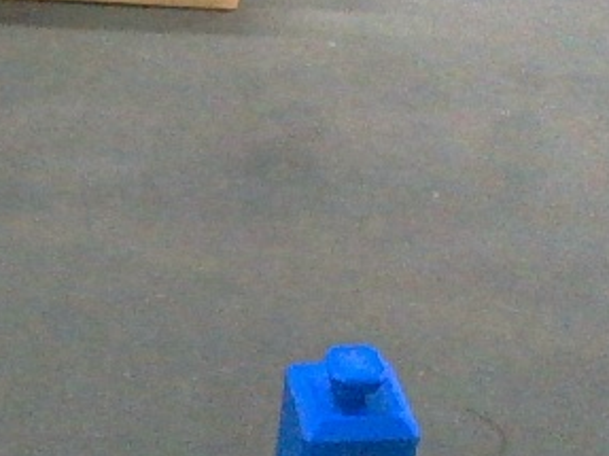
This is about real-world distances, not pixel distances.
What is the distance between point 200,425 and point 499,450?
146 mm

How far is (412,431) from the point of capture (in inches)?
12.84

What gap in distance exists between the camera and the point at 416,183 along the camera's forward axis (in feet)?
2.306

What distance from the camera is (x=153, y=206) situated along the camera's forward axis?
62.4 centimetres

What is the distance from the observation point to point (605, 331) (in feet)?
1.743

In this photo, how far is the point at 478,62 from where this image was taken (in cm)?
102.1

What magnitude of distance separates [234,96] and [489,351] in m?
0.439

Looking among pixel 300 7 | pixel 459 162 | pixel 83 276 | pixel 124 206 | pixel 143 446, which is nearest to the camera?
pixel 143 446

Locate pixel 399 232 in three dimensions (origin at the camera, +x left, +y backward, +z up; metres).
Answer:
(-0.067, -0.624, -0.004)

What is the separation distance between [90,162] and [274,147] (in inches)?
6.29

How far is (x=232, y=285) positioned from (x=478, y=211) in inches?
8.87

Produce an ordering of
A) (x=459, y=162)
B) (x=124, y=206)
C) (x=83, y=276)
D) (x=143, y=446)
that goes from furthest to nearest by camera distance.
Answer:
1. (x=459, y=162)
2. (x=124, y=206)
3. (x=83, y=276)
4. (x=143, y=446)

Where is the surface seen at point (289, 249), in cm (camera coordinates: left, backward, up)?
(1.1, -58.5, -1.5)

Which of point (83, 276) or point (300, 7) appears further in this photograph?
point (300, 7)

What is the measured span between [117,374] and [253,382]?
72mm

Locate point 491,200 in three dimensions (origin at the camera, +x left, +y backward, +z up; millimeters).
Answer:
(-143, -686, 20)

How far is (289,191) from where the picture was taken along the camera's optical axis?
0.668 meters

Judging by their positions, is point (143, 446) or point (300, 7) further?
point (300, 7)

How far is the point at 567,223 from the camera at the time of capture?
663 millimetres

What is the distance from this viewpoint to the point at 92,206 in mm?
615

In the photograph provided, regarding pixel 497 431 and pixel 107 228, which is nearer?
pixel 497 431

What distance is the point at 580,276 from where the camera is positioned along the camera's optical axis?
590 mm

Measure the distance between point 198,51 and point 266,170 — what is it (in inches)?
12.76
